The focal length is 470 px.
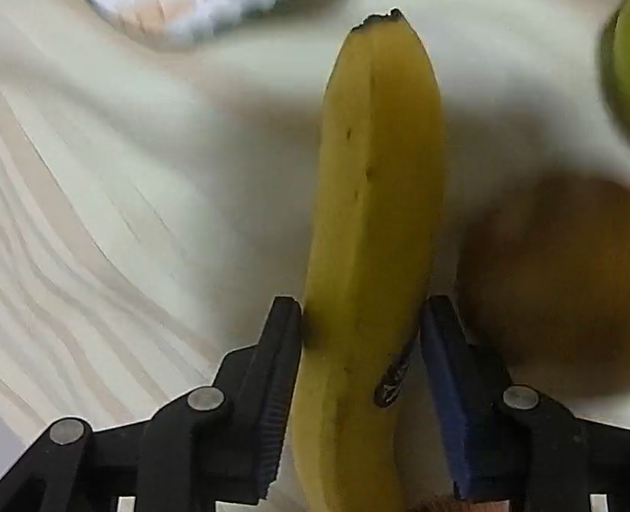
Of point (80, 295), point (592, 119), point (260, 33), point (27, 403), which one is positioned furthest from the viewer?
point (27, 403)

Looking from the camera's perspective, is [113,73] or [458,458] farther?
[113,73]

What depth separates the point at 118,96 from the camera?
144mm

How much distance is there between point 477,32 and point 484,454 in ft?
0.307

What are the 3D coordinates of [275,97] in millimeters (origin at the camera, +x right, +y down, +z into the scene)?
(-11, -43, 124)

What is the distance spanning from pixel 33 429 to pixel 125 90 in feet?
0.857

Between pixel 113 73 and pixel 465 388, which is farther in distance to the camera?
pixel 113 73

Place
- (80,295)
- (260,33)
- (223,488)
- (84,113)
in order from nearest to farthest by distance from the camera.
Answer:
(223,488) < (260,33) < (84,113) < (80,295)

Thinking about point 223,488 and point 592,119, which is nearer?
point 223,488

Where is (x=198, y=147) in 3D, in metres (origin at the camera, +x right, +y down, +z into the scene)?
(-0.036, -0.032, 0.137)

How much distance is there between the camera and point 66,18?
152 mm

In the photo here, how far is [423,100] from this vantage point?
0.089 meters

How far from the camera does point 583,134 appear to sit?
9.9cm

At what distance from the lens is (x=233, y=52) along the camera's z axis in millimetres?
126

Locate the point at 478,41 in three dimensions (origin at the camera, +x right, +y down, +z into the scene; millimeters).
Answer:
(40, -52, 101)

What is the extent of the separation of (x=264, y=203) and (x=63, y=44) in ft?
0.358

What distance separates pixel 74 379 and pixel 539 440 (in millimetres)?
214

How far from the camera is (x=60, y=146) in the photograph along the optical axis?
161 mm

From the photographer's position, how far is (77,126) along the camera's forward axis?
6.07 inches

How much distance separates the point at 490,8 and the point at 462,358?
0.268 ft

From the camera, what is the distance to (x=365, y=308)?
0.098 metres

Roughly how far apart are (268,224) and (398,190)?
5.2cm

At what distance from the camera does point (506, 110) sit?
105 millimetres
